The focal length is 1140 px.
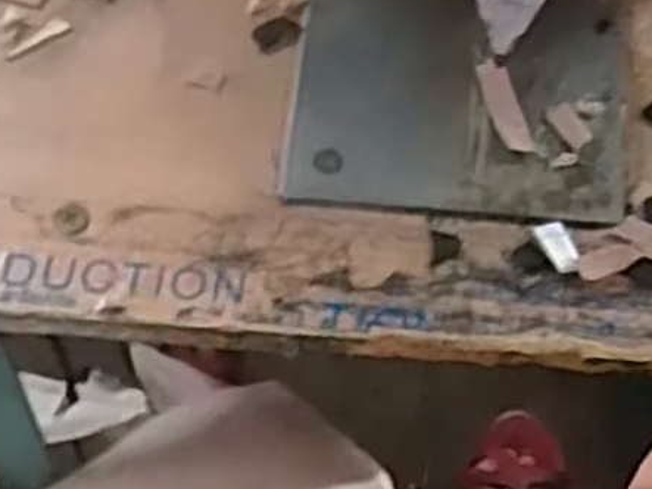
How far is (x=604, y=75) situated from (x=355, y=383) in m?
0.666

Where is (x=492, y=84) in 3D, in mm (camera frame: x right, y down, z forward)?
(61, -59, 420)

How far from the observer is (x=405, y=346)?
0.380 m

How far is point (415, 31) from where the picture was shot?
17.16 inches

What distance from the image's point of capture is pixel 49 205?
1.321 ft

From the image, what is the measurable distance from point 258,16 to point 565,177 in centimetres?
13.3

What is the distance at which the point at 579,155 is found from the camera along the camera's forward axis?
15.93 inches

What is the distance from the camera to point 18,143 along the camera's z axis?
0.415m

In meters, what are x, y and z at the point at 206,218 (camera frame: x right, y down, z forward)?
(-0.041, -0.009, 0.398)

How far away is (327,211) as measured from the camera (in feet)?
1.312

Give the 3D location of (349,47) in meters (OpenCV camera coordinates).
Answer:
(0.009, -0.074, 0.434)

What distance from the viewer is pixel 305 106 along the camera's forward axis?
42.2 centimetres

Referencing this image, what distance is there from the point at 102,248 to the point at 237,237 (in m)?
0.046

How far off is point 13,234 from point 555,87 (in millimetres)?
199

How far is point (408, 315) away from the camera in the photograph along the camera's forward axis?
0.379m

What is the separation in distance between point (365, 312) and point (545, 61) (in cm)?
12.4

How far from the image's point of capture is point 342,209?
15.74 inches

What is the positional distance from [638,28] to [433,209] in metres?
0.115

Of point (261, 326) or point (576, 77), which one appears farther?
point (576, 77)
